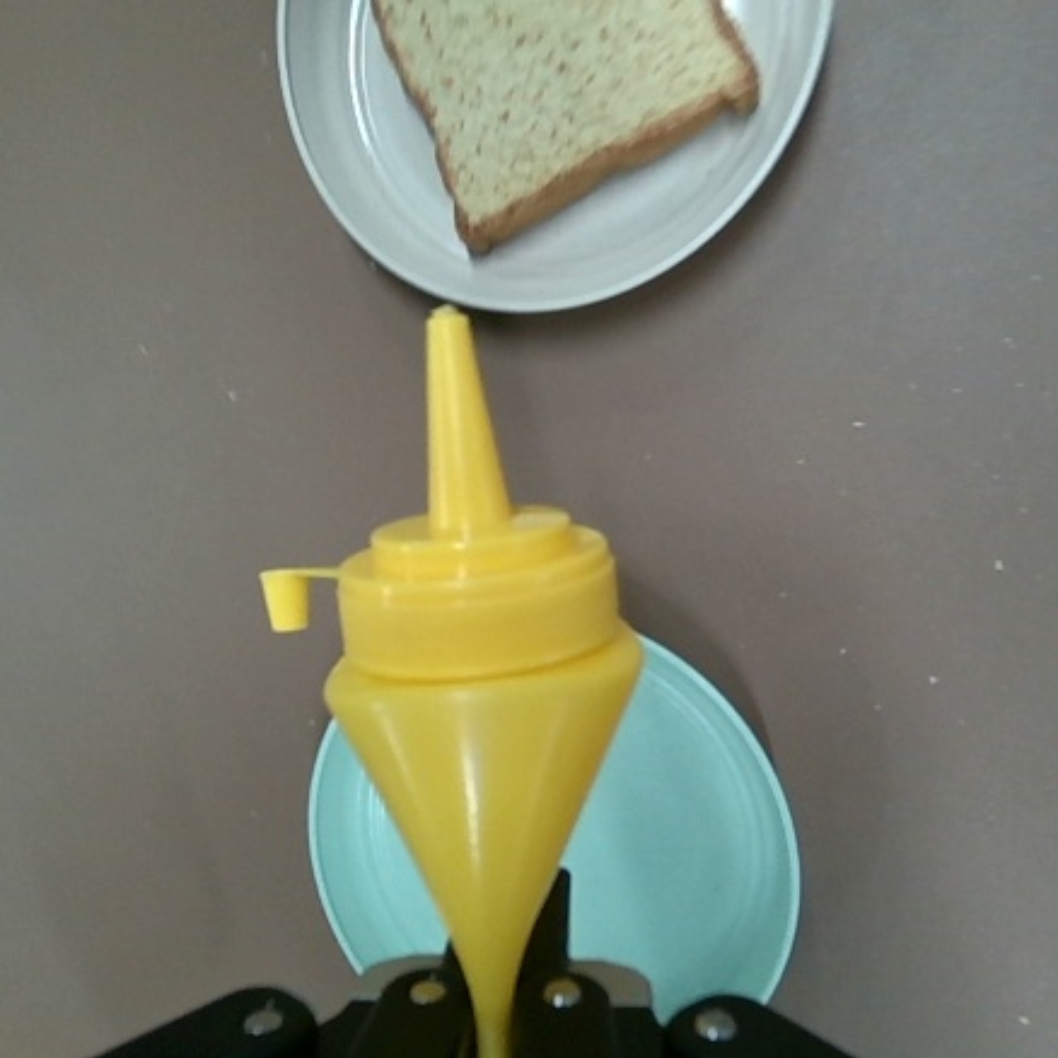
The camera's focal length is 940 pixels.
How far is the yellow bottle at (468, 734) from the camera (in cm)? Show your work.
Real size ≈ 3.8 cm
Edges: (369, 774), (641, 665)
Size in pixels = √((641 − 369)² + (774 − 665)²) = 293 px
Distance = focal length × real size ÷ size in pixels = 940 × 3.8 ÷ 293 = 12.2 cm
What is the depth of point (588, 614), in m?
0.122
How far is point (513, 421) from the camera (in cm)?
36.5
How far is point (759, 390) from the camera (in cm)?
33.8
